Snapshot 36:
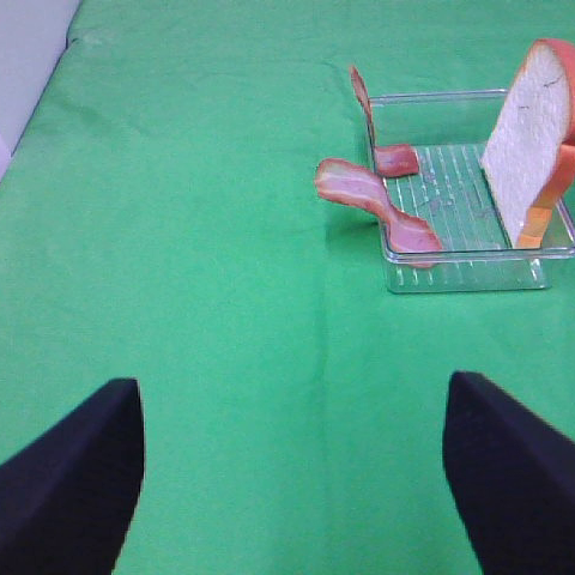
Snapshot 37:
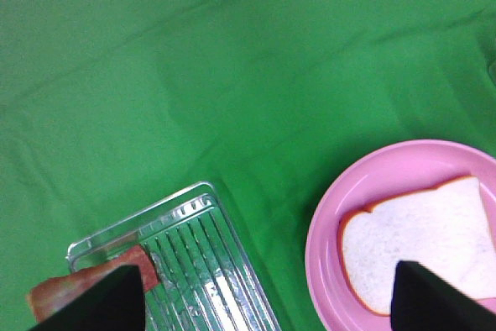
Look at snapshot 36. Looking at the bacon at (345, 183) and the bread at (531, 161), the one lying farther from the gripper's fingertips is the bread.
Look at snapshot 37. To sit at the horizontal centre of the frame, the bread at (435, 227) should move left.
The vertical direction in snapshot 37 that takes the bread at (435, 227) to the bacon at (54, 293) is down.
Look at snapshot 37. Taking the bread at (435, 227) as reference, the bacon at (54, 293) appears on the left side in the photo.
